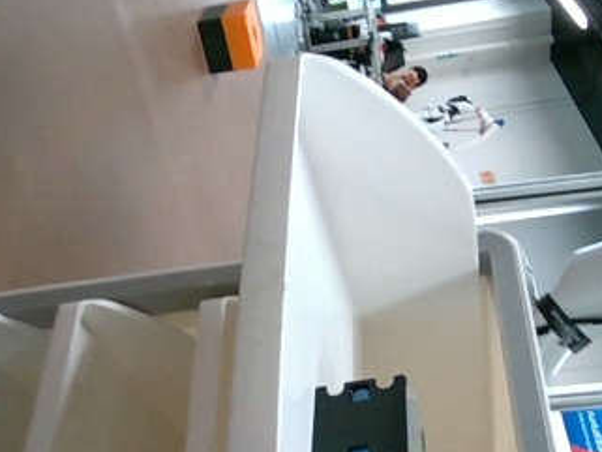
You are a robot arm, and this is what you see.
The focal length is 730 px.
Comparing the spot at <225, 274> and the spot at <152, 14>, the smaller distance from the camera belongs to the spot at <225, 274>.
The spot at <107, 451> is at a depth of 0.343 m.
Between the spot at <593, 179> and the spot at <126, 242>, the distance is 1.151 m.
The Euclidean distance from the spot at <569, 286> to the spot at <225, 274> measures 0.663 m.
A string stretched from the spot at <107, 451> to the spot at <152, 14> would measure 0.570 m.
